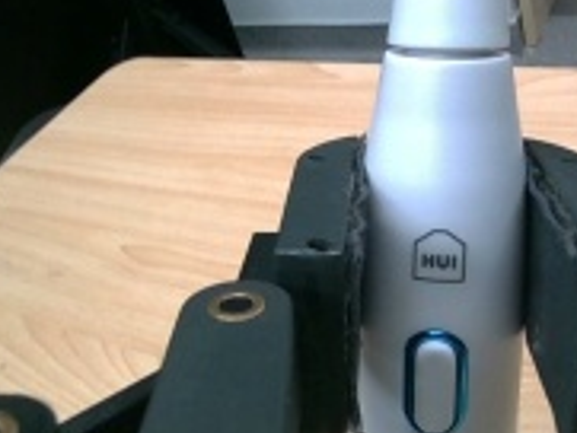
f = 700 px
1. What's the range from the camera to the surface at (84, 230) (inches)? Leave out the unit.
16.6
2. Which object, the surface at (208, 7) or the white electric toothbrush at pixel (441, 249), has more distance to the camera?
surface at (208, 7)
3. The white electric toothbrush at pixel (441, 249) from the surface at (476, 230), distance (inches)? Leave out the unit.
0.2
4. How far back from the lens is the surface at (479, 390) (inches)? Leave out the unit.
3.6
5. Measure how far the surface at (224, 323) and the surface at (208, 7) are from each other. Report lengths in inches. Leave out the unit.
56.0
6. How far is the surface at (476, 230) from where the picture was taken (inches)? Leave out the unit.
3.4
